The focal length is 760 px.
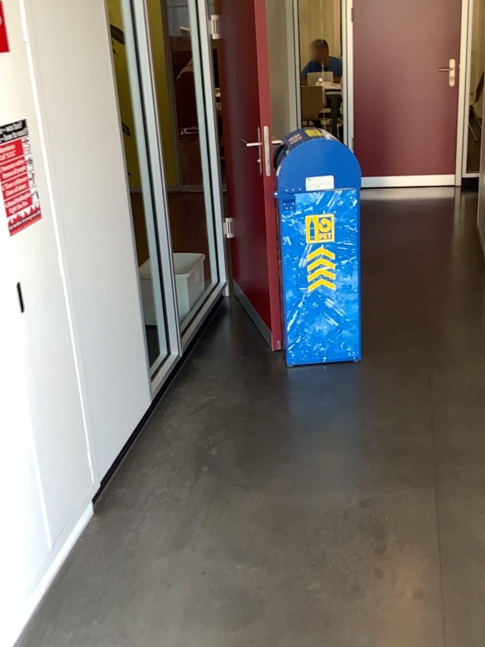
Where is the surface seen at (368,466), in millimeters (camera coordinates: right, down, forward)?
(465, 528, 2829)

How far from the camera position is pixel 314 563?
236cm

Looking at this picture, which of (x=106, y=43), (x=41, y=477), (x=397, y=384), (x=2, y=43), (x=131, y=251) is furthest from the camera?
(x=397, y=384)

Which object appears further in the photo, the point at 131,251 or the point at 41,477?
the point at 131,251

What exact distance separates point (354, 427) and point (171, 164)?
192 centimetres

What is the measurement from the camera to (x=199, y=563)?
2396 mm

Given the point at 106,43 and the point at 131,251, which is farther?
the point at 131,251

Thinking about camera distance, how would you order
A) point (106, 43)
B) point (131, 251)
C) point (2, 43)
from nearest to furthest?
point (2, 43) → point (106, 43) → point (131, 251)

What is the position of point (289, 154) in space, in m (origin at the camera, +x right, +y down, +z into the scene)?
(0.21, -0.75, 3.37)

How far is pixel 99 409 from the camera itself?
2.73 meters

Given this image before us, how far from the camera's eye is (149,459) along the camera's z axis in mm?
2971

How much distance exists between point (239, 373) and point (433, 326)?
1.09 metres

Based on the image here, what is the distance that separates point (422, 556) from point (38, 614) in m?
1.15

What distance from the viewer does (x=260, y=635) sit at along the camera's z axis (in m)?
2.10

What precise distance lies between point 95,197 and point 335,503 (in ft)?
4.43

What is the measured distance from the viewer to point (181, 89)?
13.7 feet

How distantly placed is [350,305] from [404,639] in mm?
1789

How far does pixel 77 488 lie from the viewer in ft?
8.43

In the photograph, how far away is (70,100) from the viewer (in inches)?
95.4

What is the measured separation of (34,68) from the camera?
2.14m

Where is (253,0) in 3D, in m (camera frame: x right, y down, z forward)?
(0.05, -1.41, 3.27)

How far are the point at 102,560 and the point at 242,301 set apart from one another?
2.16 m
